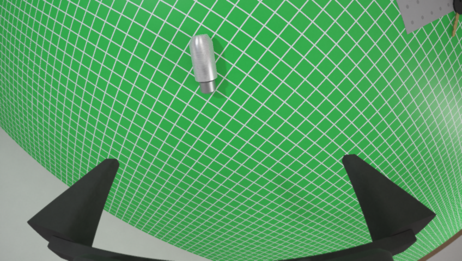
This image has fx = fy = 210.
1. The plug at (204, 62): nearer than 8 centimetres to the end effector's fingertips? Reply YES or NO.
NO
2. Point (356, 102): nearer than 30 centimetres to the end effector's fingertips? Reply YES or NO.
YES
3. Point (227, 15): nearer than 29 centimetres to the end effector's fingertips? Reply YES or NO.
YES
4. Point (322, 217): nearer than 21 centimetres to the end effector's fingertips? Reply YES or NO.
NO
